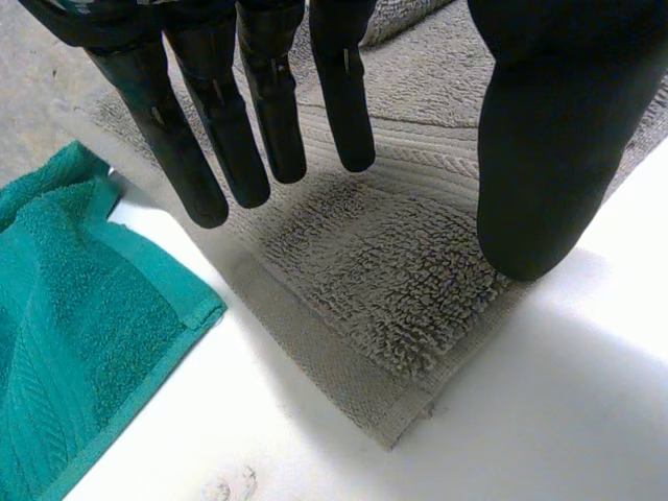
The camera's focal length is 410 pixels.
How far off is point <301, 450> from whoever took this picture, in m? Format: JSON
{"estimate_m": 0.117}
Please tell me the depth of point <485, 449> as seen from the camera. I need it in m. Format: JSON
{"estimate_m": 0.101}
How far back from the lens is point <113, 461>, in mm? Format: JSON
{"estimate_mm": 142}
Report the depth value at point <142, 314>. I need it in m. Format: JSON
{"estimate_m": 0.186}
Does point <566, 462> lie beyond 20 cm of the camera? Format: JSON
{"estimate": false}
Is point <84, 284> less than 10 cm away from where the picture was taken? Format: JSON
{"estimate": false}
